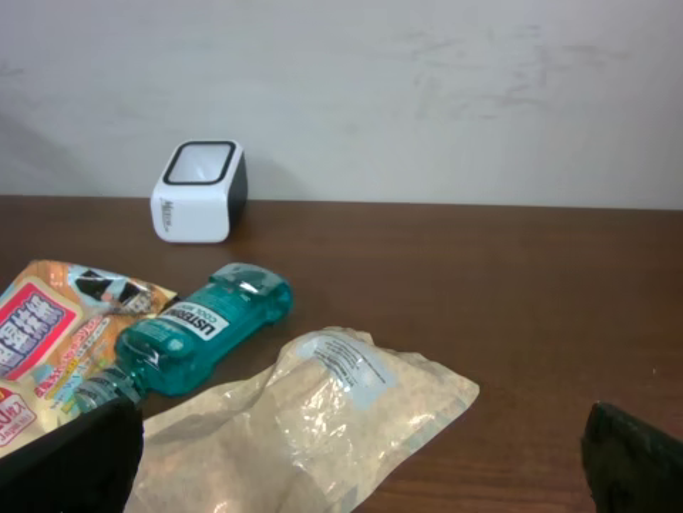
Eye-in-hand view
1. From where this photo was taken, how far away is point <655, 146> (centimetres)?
53.5 centimetres
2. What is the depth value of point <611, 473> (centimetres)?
8.2 centimetres
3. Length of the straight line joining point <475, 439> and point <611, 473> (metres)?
0.226 metres
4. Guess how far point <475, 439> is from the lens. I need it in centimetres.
29.2 centimetres
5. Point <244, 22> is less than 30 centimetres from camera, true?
Nope
